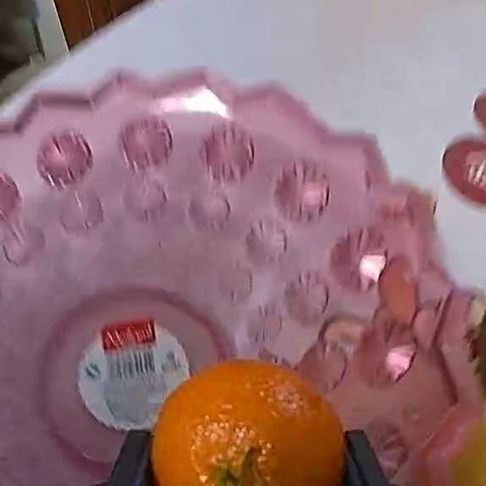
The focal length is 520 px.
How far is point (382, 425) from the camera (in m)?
0.185
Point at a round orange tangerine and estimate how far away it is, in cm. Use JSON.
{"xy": [249, 459], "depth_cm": 9.5}
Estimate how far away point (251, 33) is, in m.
0.365
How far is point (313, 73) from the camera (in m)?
0.341
